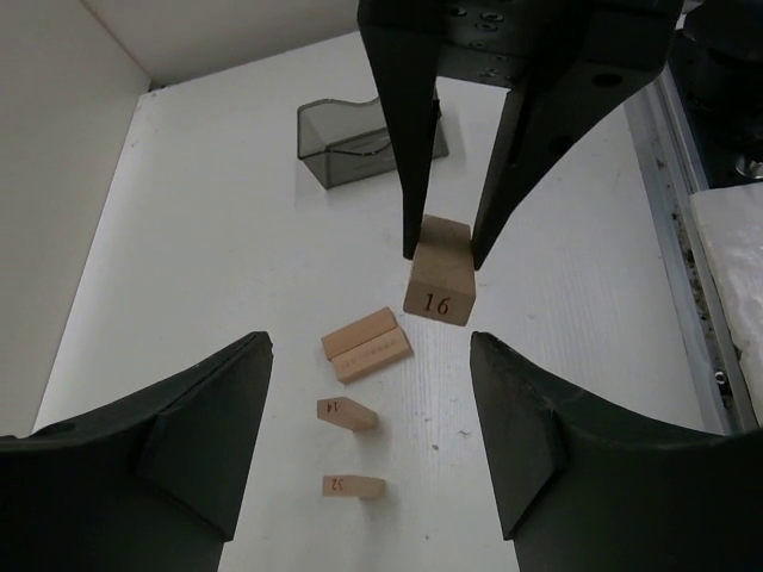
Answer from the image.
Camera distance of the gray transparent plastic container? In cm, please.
57.8

